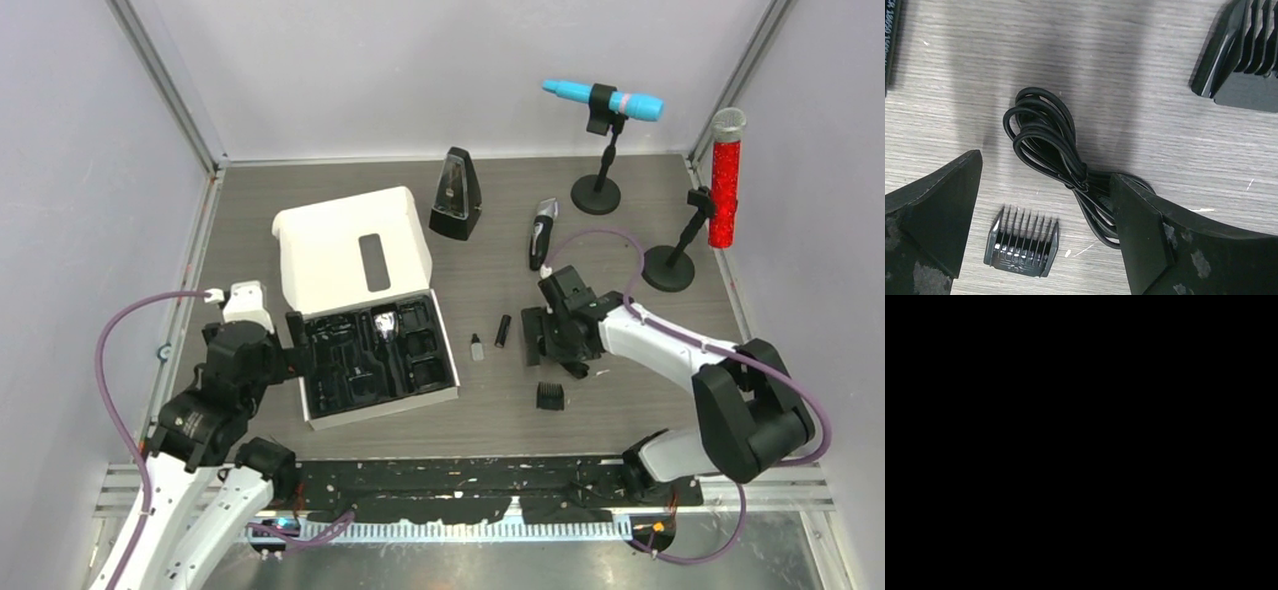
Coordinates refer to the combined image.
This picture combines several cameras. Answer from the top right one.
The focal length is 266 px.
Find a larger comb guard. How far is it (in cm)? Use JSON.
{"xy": [1259, 58], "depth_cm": 10.9}
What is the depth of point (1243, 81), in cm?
11.7
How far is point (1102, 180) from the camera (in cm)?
15.9
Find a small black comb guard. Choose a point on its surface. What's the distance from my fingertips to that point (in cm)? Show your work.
Where the fingertips would meet: at (1042, 178), depth: about 14.9 cm
Small black comb guard: at (1021, 249), depth: about 18.8 cm
Ahead = object depth - fingertip depth = 18.8 - 14.9 = 3.9 cm
Right of the fingertips: about -1.6 cm
Down from the fingertips: about 5.4 cm
Distance = sqrt(ahead^2 + right^2 + down^2) = sqrt(3.9^2 + (-1.6)^2 + 5.4^2) = 6.9 cm
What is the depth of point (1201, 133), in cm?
14.2
